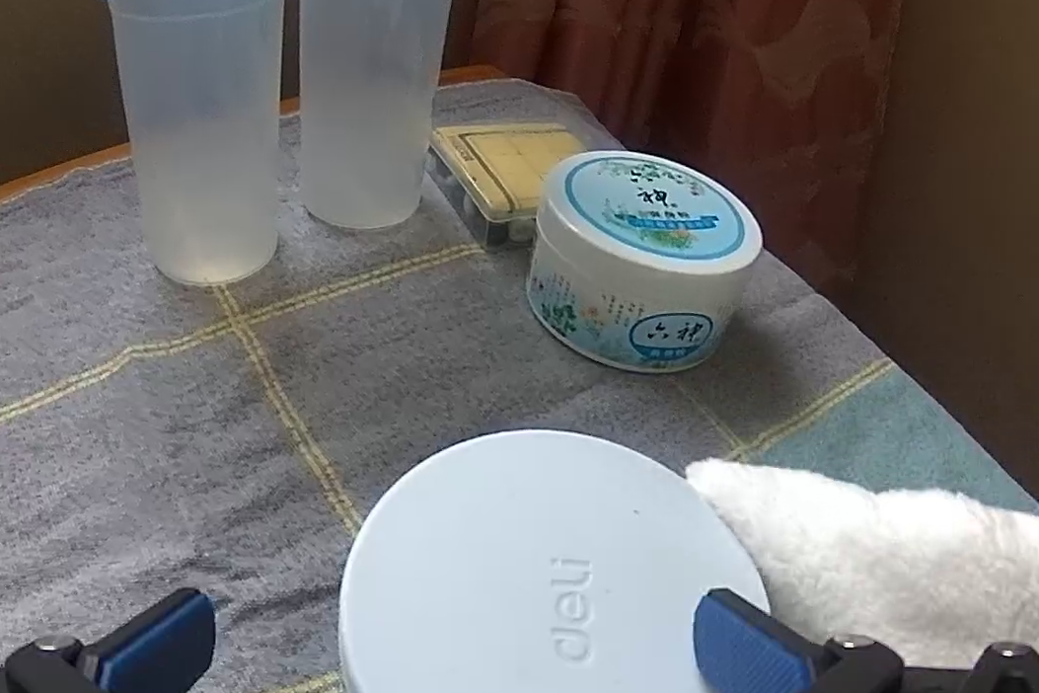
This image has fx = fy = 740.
Question: I'm curious how wide the round white container at (646, 254) is.
[A] 9.0 centimeters [B] 21.4 centimeters [C] 13.9 centimeters [D] 33.0 centimeters
Answer: [A]

Question: Which one is less deep in the scene, the round white container at (646, 254) or the white towel at (936, 575)?
[A] the round white container [B] the white towel
Answer: [B]

